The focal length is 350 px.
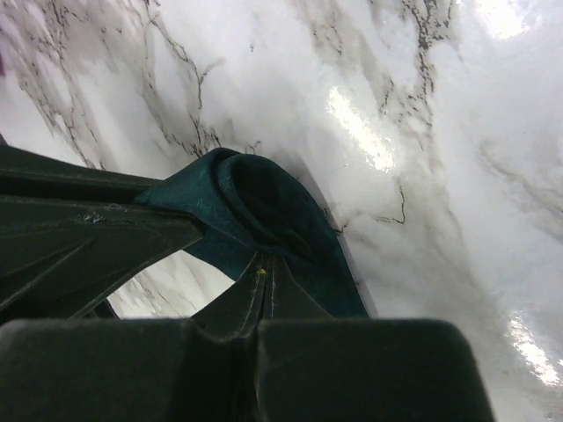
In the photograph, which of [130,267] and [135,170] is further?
[135,170]

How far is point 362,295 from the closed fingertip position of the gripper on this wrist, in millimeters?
44

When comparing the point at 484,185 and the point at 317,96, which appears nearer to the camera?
the point at 484,185

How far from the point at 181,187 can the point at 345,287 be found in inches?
3.13

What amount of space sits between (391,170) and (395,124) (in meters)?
0.016

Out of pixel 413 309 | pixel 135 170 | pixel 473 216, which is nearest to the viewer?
pixel 473 216

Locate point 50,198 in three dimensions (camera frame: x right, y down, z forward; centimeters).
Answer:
(-7.5, -0.5, 11.0)

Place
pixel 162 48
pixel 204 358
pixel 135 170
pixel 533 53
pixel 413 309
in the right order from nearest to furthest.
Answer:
pixel 204 358, pixel 533 53, pixel 413 309, pixel 162 48, pixel 135 170

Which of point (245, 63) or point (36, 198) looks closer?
point (36, 198)

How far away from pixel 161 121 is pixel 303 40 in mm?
92

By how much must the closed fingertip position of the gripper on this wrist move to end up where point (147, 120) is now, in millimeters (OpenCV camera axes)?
(-69, -70, 40)

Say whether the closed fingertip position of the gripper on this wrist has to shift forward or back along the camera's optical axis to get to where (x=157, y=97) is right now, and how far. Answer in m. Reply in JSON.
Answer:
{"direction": "forward", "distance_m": 0.030}

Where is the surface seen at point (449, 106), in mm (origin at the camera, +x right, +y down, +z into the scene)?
(53, -34, 111)

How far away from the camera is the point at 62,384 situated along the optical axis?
0.099ft

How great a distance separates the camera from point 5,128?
28.8 cm

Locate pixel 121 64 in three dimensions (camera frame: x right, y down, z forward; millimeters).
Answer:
(-88, -81, 186)

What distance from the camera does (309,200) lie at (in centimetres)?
14.4

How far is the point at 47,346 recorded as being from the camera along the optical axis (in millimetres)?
32

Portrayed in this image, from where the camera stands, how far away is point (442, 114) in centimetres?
11.2

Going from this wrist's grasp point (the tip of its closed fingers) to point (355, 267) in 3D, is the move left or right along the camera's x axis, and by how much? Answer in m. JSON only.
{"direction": "right", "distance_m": 0.037}

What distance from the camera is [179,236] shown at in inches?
4.96

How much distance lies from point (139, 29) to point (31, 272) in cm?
12.7

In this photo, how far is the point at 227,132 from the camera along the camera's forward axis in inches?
6.39

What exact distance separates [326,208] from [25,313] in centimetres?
12.0

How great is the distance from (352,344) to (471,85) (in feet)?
0.339

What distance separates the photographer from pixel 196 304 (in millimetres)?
219

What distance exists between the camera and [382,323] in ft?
0.111
